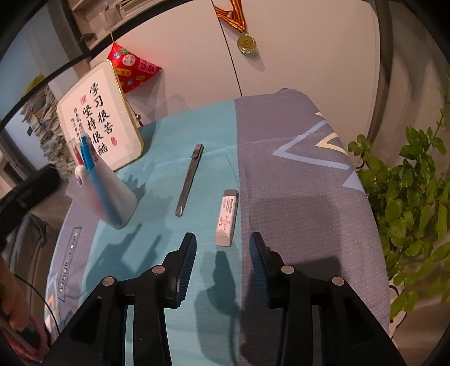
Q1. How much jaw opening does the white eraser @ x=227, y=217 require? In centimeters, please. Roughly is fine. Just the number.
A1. 2

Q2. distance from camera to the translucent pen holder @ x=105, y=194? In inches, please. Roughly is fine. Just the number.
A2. 7

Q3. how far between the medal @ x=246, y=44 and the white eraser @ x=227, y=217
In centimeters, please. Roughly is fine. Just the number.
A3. 49

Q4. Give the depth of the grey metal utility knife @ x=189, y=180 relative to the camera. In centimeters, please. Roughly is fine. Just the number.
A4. 24

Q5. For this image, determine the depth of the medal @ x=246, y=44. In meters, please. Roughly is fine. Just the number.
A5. 0.36

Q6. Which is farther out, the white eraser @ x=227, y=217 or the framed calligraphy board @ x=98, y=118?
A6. framed calligraphy board

